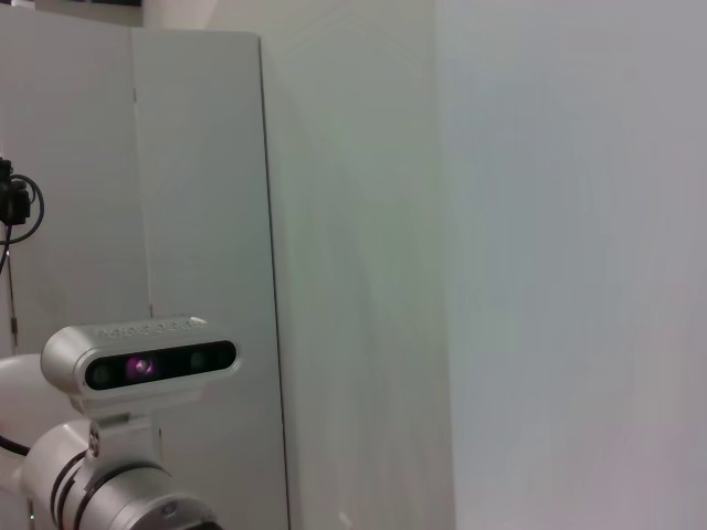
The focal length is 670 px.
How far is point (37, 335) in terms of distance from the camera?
5.384ft

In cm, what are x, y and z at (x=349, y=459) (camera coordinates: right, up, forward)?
(-2.6, -43.6, 151.4)

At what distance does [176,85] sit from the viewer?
173.3cm

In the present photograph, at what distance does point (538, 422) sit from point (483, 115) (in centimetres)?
30.9

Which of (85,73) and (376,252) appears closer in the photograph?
(376,252)

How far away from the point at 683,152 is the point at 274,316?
148.2 cm

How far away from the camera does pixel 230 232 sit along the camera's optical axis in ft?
5.911

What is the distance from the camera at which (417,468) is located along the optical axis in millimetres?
1233

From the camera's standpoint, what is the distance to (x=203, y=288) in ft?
5.851

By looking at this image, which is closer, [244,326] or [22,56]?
[22,56]

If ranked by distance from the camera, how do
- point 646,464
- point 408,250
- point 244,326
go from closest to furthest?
point 646,464
point 408,250
point 244,326

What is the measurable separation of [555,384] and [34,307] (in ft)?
4.623

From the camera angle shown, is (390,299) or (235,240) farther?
(235,240)

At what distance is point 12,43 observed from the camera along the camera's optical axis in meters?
1.577

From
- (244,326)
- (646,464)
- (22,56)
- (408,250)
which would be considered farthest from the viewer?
(244,326)

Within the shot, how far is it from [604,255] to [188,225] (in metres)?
1.388

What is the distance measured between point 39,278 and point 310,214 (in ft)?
2.229

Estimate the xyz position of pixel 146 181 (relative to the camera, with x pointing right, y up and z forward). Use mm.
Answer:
(-550, 219, 1720)

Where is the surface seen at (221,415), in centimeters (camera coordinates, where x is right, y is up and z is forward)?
(-37.9, -40.2, 181.7)

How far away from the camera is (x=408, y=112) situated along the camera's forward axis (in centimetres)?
117.5

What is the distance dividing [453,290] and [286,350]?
3.646 ft

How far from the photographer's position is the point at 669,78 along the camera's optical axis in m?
0.470

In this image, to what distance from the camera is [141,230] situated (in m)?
1.722
